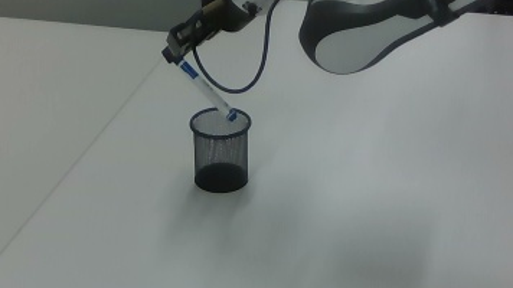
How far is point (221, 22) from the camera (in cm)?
113.1
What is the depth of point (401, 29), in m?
0.97
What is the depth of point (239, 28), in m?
1.15
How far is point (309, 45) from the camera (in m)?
1.02
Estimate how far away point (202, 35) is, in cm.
118.0
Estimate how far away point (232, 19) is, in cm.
112.2
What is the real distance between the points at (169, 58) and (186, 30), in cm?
9.2
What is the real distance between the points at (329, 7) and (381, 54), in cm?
8.0
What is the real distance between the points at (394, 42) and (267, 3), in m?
0.17
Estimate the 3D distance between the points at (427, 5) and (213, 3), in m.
0.28
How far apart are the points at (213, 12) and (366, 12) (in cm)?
22.7
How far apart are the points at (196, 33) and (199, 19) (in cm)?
2.3
